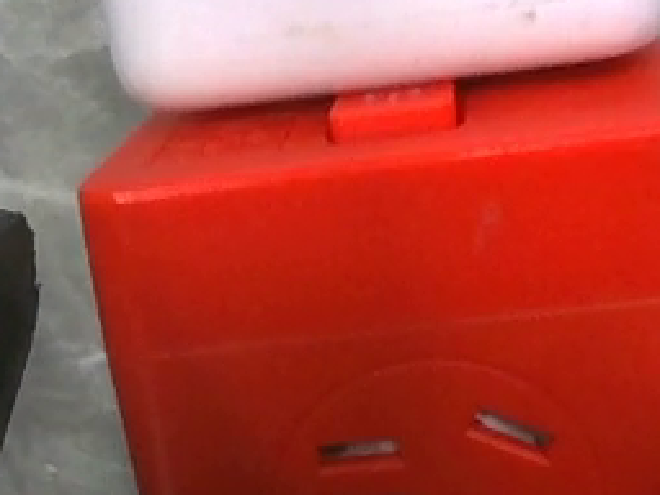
direct distance the red plastic cube adapter at (413,390)–pixel (253,418):
1.5 centimeters.
depth to the red plastic cube adapter at (413,390):
10.2 centimeters.
pixel (78,241) distance to camera:
17.3 centimeters.
est. distance pixel (612,117) to pixel (153,220):
4.1 centimeters.
shallower of pixel (284,19) and pixel (127,473):
Pixel (284,19).
pixel (253,418) depth:
10.4 centimeters.
pixel (612,117) z-depth:
9.6 centimeters.
pixel (400,457) z-depth:
10.4 centimeters.
